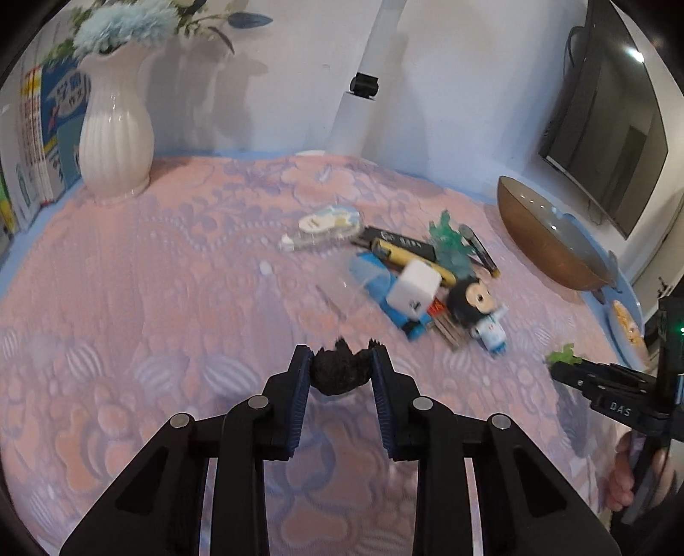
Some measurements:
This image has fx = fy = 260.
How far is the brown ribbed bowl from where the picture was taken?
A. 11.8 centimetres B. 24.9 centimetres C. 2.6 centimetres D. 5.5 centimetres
B.
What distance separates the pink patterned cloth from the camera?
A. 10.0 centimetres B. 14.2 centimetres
B.
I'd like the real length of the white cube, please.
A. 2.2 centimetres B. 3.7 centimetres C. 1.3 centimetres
B.
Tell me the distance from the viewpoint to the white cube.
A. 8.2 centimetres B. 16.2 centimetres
B.
